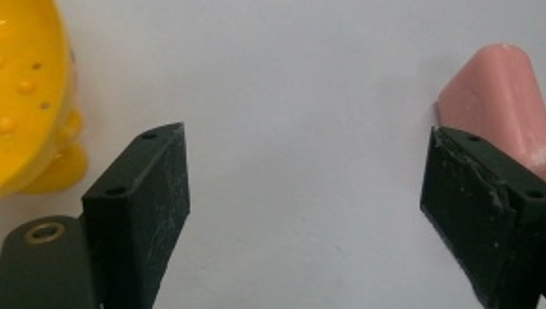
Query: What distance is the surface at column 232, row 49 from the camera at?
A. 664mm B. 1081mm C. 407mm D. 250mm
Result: D. 250mm
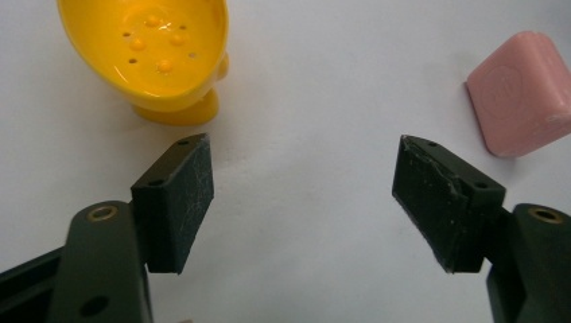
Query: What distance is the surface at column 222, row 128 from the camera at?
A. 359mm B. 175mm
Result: B. 175mm
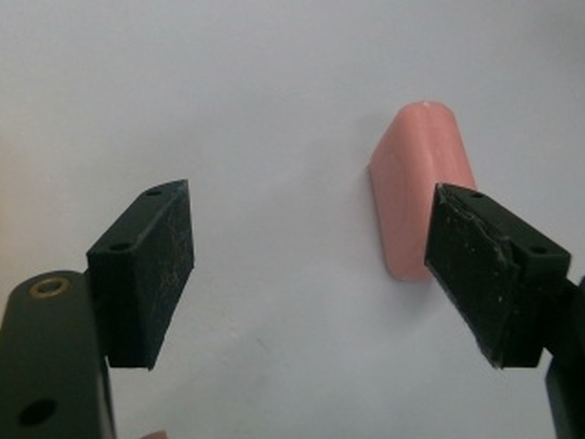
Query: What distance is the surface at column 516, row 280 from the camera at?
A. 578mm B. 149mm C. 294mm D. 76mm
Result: D. 76mm
